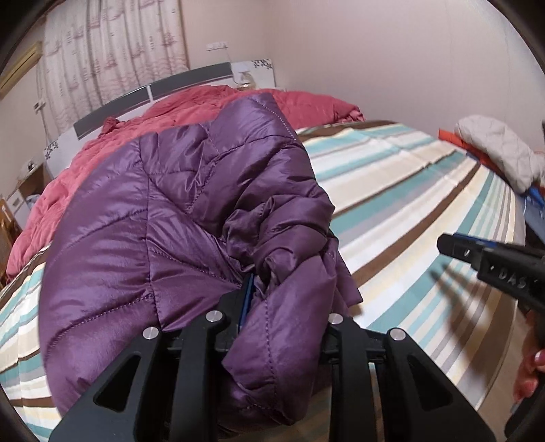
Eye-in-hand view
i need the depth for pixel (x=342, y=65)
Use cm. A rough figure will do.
121cm
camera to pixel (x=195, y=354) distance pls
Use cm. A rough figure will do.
6cm
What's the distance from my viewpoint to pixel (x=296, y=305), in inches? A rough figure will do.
3in
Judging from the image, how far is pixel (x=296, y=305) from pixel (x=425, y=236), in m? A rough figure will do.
0.24m
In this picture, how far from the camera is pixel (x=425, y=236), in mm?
218mm
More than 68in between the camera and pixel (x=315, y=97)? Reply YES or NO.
NO
